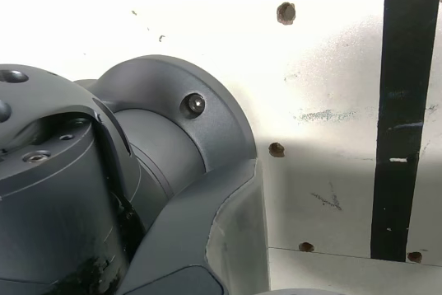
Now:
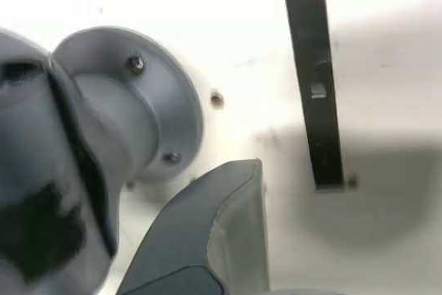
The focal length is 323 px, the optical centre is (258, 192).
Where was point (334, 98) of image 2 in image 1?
[416, 164]
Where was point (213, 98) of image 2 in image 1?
[272, 146]
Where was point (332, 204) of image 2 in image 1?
[387, 271]
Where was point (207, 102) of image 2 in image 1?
[264, 149]
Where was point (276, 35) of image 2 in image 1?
[361, 89]
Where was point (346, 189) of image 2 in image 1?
[407, 260]
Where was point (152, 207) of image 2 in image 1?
hidden
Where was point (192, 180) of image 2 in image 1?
hidden
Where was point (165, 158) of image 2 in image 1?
hidden
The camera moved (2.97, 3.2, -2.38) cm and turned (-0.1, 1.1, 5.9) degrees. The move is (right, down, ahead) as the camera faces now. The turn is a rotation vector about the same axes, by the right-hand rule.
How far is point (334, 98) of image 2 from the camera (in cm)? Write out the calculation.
Match in image 1: (416, 164)
Lens distortion: small
Without the rotation = (416, 164) rotated by (0.1, -1.1, -5.9) degrees = (405, 148)
Disparity in x = 405 - 334 = 71 px
Pixels from centre = 405 - 258 = 147 px
Depth = (focal length · move right - pixels from centre · move ahead) / disparity = (323 · 2.97 - 147 · (-2.38)) / 71 = (959.31 - (-349.86)) / 71 = 1309.17 / 71 = 18.4 cm
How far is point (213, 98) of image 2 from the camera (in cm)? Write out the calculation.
Match in image 1: (272, 146)
Lens distortion: small
Without the rotation = (272, 146) rotated by (0.1, -1.1, -5.9) degrees = (261, 145)
Disparity in x = 261 - 213 = 48 px
Pixels from centre = 261 - 258 = 3 px
Depth = (focal length · move right - pixels from centre · move ahead) / disparity = (323 · 2.97 - 3 · (-2.38)) / 48 = (959.31 - (-7.14)) / 48 = 966.45 / 48 = 20.1 cm
